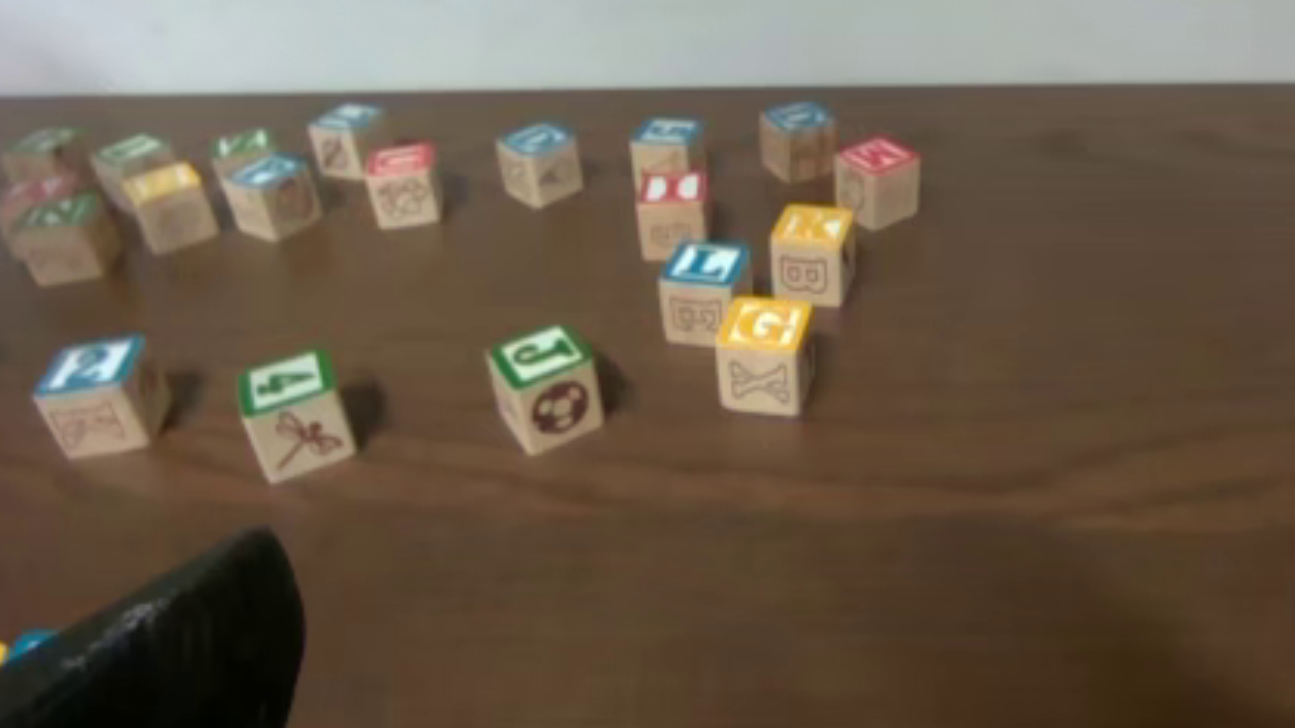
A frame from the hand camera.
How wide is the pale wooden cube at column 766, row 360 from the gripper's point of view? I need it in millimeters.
33
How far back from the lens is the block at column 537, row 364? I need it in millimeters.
344
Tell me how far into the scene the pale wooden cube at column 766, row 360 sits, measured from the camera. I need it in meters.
0.345
